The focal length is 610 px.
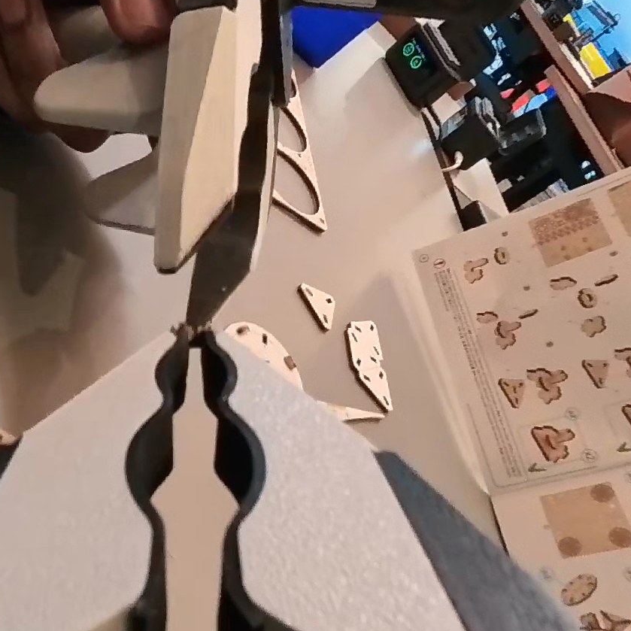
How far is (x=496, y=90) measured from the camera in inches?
124.40

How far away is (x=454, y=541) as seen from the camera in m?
0.081

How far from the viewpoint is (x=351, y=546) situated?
7.8cm

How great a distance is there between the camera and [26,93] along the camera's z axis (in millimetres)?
200

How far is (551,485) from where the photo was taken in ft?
1.264

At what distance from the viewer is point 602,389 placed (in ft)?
1.305

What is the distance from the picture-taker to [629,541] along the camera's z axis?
35.9cm
